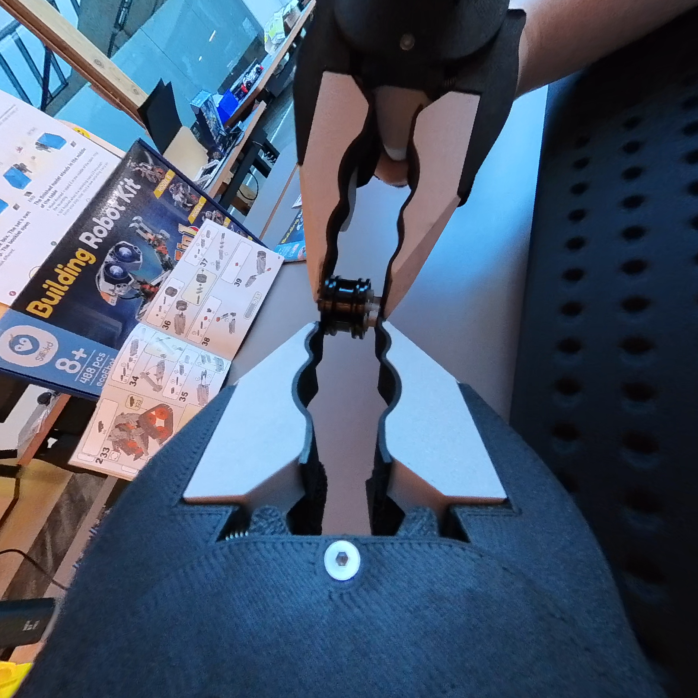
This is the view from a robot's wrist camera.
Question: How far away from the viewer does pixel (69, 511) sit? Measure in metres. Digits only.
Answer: 2.966

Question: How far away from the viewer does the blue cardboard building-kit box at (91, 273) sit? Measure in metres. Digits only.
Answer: 0.362

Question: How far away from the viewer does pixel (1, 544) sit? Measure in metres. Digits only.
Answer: 3.605

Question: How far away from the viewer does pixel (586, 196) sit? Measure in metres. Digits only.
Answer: 0.178

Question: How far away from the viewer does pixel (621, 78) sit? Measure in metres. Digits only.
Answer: 0.200

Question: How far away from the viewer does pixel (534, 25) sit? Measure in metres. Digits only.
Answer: 0.182

